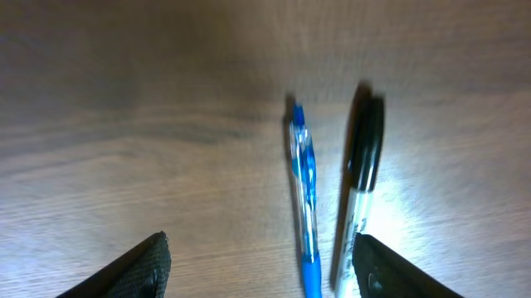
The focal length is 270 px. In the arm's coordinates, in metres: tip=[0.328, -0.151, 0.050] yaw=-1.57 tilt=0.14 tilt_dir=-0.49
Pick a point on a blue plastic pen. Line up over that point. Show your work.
Blue plastic pen: pixel (303, 156)
Spot straight below the gripper: (256, 177)
Gap right in the image ≈ 0.025 m
Gap up in the image ≈ 0.013 m
Image right, in the arm's axes = (cos(yaw), sin(yaw)) = (cos(-1.57), sin(-1.57)) = (0.001, -1.000)
Image up, in the arm's axes = (-sin(yaw), cos(yaw)) = (1.000, 0.001)
Move = gap right × image right + gap up × image up = 0.025 × (0.001, -1.000) + 0.013 × (1.000, 0.001) = (0.013, -0.025) m
Goal = tip + move = (0.328, -0.151) + (0.013, -0.025) = (0.341, -0.176) m
Length of the move = √(0.013² + (-0.025)²) = 0.028 m
Lined up before the move (within 0.02 m)? 0.028 ≥ 0.02, so no
